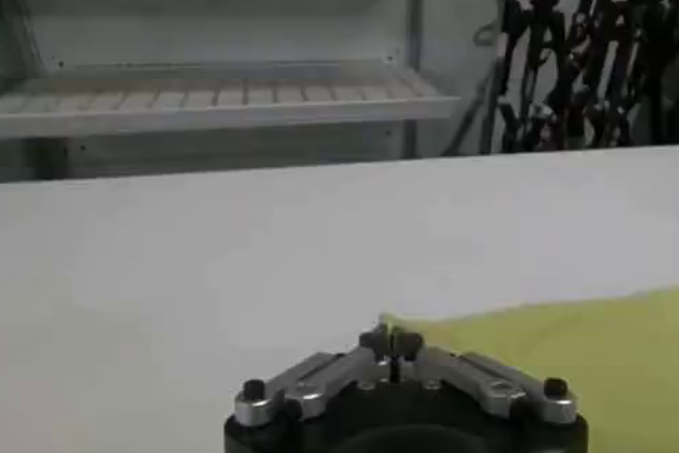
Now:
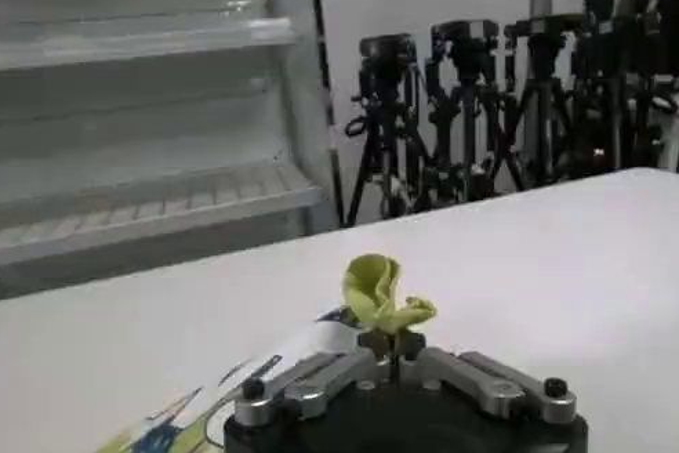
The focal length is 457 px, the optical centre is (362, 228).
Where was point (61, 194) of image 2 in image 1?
[153, 65]
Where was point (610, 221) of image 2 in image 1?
out of view
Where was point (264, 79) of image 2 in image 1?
out of view
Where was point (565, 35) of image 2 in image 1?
out of view
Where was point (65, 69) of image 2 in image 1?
out of view
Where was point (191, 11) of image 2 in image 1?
out of view
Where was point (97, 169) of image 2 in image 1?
[194, 41]
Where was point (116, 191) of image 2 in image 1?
[215, 70]
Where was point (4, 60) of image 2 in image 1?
out of view
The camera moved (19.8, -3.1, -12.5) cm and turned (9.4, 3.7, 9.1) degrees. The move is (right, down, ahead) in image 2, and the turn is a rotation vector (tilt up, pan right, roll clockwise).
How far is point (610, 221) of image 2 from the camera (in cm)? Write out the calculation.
Match in image 1: out of view, so can't triangulate
Estimated depth ≈ 58.2 cm
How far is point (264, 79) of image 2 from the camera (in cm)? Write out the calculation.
Match in image 1: out of view, so can't triangulate
Estimated depth ≈ 130.0 cm
